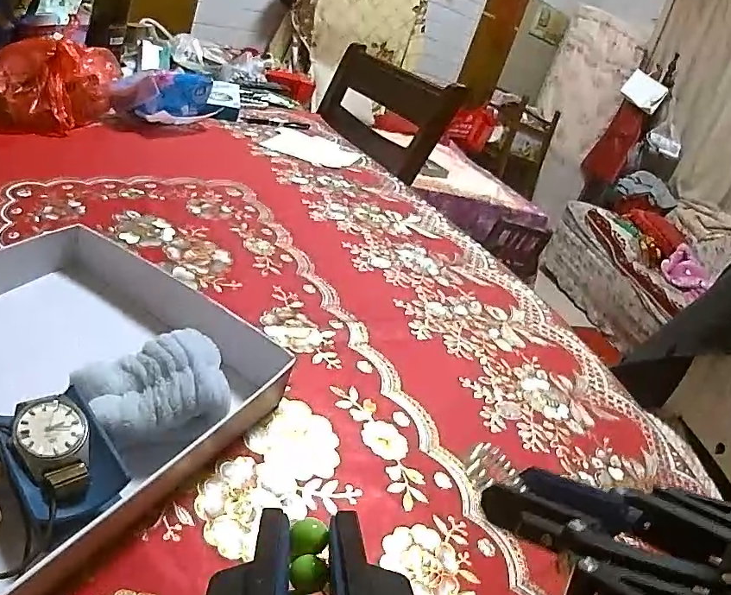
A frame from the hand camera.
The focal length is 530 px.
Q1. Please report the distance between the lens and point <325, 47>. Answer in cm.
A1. 281.9 cm.

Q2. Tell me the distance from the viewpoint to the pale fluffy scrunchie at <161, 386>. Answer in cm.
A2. 24.2 cm.

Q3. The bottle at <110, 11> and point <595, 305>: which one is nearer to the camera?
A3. The bottle at <110, 11>.

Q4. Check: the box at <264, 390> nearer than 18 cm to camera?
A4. No.

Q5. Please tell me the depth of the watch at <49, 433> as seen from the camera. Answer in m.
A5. 0.193 m.

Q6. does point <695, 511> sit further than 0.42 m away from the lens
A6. No.

